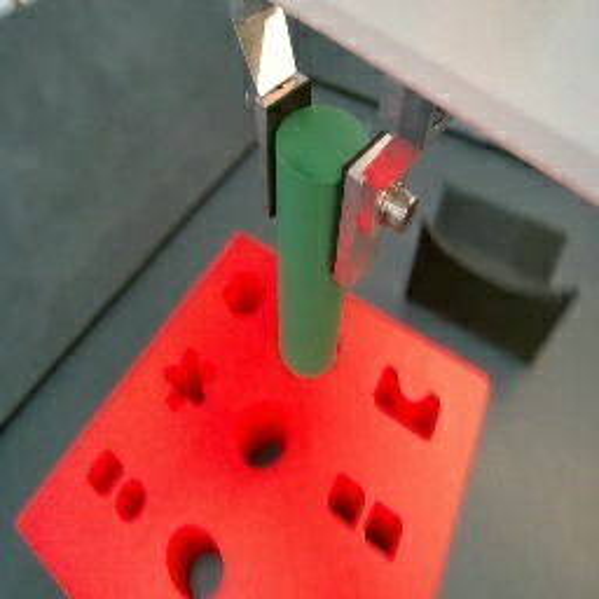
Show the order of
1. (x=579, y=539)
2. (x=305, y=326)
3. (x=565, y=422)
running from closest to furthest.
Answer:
1. (x=305, y=326)
2. (x=579, y=539)
3. (x=565, y=422)

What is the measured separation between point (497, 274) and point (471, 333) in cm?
6.4

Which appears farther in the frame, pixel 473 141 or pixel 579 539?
pixel 473 141

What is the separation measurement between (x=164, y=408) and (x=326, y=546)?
12.9 centimetres

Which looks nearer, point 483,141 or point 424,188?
point 424,188

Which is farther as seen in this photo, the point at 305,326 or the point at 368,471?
the point at 368,471

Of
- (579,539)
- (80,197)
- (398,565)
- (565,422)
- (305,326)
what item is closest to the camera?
(305,326)

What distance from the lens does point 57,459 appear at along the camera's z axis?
0.29 m

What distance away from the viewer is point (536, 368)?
1.047ft

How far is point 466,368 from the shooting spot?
0.865 feet

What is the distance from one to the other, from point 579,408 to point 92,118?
1.596 ft

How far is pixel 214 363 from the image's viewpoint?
273 mm

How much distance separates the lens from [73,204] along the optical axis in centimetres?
34.9

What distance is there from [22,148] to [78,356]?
5.91 inches

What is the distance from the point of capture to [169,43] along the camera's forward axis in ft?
1.36

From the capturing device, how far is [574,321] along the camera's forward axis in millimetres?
342

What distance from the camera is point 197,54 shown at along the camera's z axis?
1.430ft

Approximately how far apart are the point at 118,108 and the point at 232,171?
0.457 feet

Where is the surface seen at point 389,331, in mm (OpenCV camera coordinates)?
(75, 17, 281)

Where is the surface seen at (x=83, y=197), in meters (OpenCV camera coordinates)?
(-0.204, -0.076, 0.355)

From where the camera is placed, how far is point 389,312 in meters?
0.35

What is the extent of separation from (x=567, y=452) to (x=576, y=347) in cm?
8.5

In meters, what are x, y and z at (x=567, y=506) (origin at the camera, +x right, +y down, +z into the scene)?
(0.200, 0.111, 0.264)
